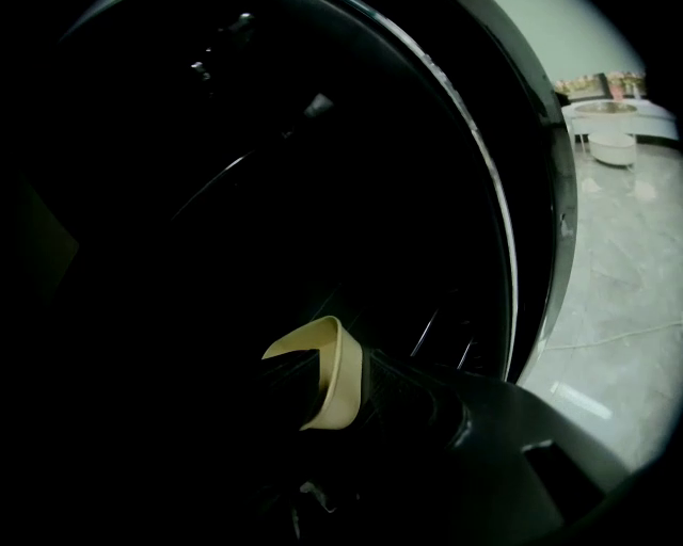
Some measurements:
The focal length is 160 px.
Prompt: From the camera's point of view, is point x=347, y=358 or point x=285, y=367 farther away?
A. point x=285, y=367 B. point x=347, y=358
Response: B

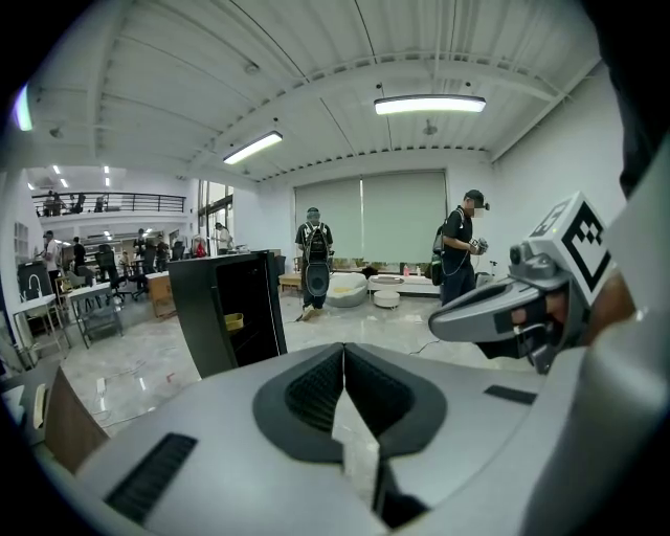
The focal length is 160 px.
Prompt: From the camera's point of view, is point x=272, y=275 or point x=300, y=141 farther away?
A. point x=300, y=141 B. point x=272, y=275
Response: A

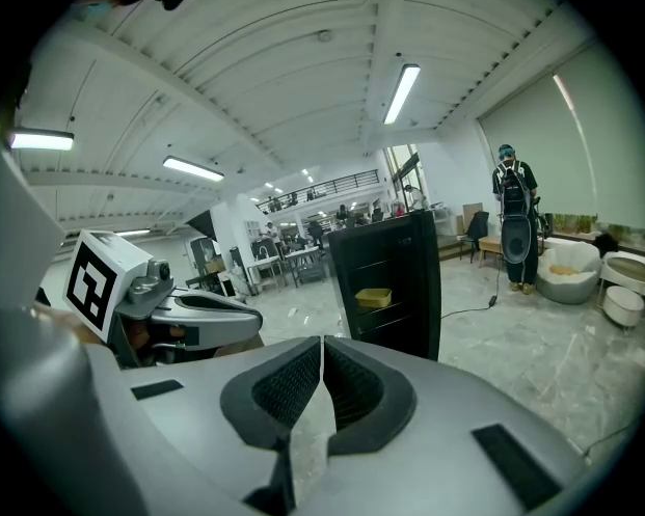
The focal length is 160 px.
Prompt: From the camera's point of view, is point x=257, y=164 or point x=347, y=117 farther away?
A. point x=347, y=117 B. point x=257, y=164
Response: B

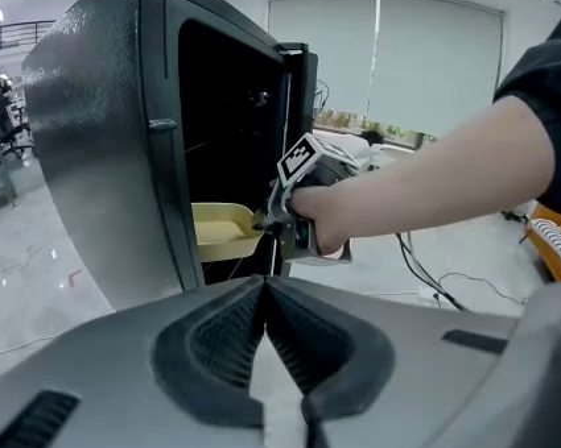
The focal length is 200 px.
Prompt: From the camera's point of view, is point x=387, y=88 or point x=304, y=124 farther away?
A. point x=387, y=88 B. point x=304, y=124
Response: A

